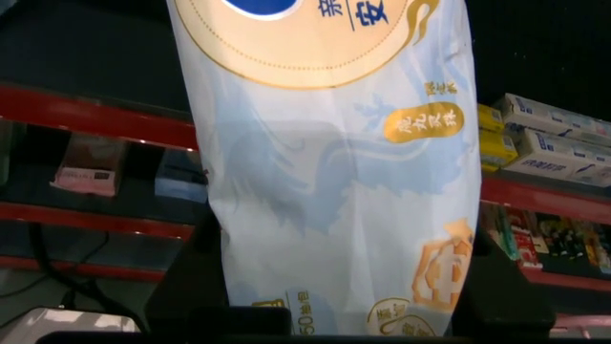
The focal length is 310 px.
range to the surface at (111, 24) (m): 0.401
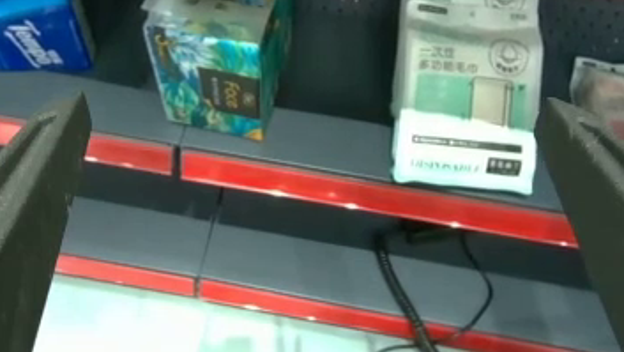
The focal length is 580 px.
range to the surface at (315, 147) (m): 0.782
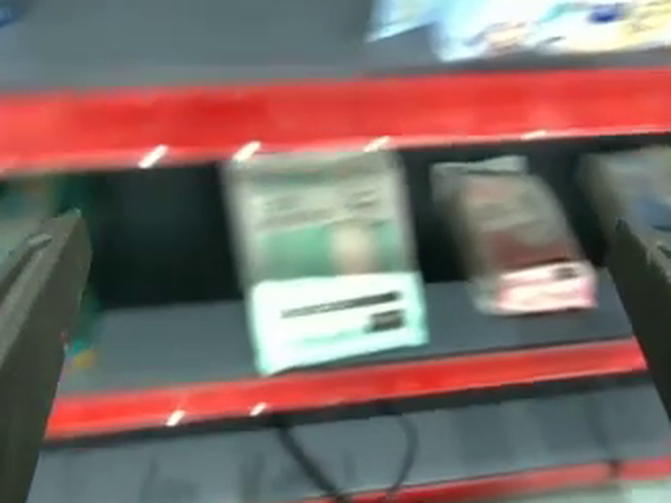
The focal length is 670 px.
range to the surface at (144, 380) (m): 0.682
